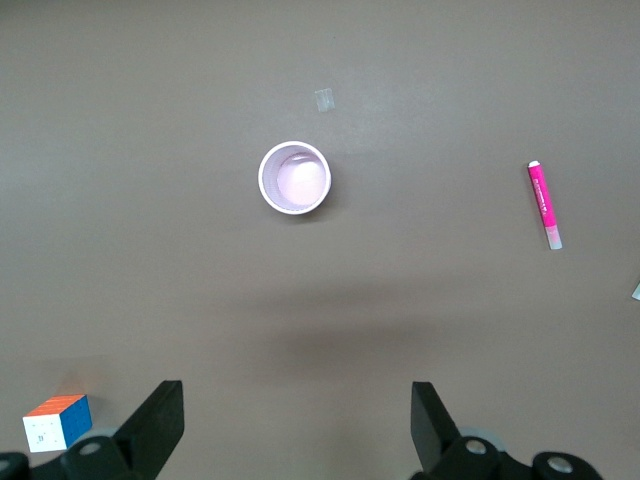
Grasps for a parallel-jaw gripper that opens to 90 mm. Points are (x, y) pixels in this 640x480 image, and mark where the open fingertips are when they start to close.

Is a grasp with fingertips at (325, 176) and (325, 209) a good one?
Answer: No

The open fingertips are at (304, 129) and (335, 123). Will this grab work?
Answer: No

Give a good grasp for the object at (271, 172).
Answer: [[252, 173], [284, 170]]

